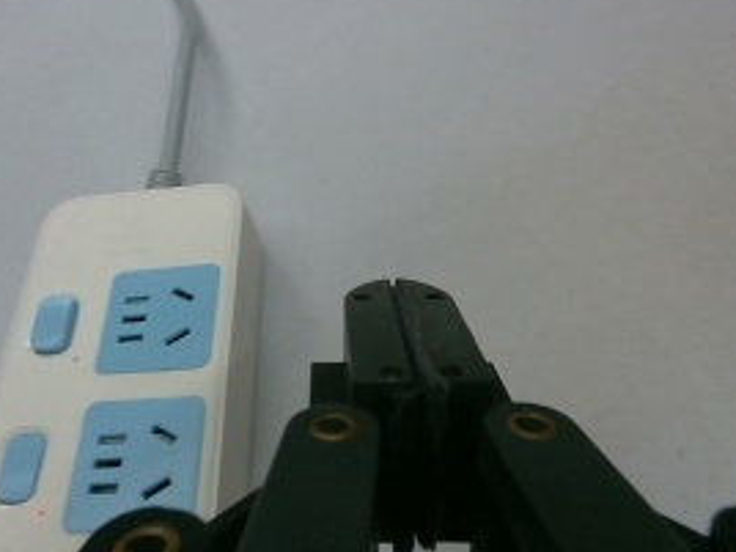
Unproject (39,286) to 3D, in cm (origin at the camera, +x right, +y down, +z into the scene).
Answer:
(-10.3, 0.3, 18.3)

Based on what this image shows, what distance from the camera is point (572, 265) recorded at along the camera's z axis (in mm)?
201

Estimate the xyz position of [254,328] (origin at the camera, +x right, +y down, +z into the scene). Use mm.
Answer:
(-37, 17, 191)

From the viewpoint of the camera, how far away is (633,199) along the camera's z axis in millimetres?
213

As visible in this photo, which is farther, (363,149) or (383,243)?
(363,149)

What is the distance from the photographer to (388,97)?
25.3cm

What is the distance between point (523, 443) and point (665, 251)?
0.157 m

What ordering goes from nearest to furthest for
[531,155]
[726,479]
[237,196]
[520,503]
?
[520,503] < [726,479] < [237,196] < [531,155]

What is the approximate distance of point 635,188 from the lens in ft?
0.706

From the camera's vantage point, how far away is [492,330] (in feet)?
0.627

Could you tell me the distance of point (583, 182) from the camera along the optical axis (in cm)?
21.9

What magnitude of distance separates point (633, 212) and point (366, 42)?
0.141m

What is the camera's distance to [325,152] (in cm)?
24.0

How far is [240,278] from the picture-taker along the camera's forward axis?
18.3 centimetres

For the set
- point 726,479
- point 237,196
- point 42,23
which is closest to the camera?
point 726,479

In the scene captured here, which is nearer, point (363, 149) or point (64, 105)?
point (363, 149)

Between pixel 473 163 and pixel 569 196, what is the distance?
0.037 metres

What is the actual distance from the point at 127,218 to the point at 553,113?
0.541ft

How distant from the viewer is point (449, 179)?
226 millimetres

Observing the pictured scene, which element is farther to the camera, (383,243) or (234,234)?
(383,243)

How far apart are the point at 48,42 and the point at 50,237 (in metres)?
0.163

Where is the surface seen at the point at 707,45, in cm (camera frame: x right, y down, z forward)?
(13.9, -9.5, 25.1)

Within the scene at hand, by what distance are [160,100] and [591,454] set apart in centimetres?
25.5
